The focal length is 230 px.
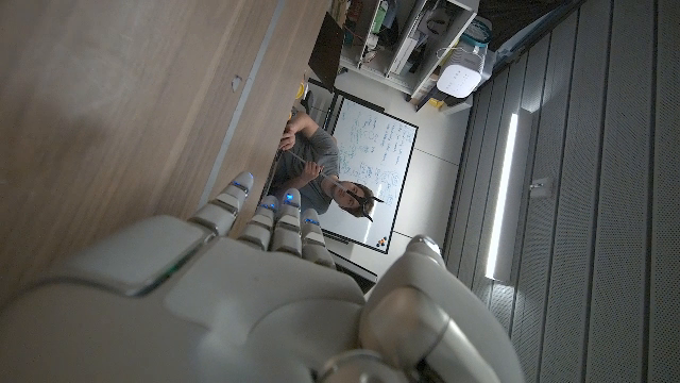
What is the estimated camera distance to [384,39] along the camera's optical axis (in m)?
2.535

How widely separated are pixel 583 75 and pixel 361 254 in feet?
7.345

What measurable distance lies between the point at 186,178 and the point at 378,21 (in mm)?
2636

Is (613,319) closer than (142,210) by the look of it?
No

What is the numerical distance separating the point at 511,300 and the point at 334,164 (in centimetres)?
163.6

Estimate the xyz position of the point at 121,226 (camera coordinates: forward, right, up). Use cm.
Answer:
(15.9, -14.4, -1.8)

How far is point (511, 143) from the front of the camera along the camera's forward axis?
6.758 ft

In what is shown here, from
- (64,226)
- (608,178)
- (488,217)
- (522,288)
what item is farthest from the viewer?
(488,217)

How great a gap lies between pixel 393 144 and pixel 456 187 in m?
1.129

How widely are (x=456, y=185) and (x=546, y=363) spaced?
187.7 cm

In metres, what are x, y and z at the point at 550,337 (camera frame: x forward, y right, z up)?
(1.438, 1.316, -0.792)

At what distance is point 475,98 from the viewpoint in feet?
10.250

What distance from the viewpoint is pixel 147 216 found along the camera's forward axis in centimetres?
18.2

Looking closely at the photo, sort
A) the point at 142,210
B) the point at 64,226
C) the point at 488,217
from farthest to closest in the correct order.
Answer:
the point at 488,217
the point at 142,210
the point at 64,226

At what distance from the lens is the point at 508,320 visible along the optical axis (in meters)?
1.752

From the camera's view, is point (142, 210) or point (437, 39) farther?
point (437, 39)

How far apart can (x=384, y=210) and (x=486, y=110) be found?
1.779 meters

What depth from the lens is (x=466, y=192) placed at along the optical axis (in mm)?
2715

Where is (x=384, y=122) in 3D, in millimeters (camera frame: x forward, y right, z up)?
(2416, 500, 706)

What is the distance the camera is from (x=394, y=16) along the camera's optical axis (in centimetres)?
230.0

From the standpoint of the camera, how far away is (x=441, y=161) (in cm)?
297.4

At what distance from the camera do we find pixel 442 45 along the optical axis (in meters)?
2.247

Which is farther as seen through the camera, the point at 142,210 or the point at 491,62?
the point at 491,62
